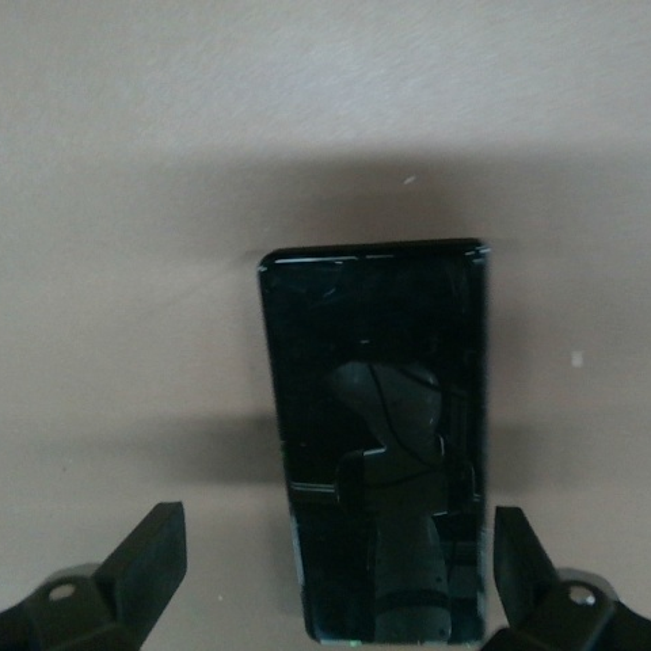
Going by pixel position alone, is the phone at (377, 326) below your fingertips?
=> no
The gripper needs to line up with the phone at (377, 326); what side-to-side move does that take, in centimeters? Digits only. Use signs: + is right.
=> 1.0
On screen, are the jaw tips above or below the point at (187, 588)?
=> above
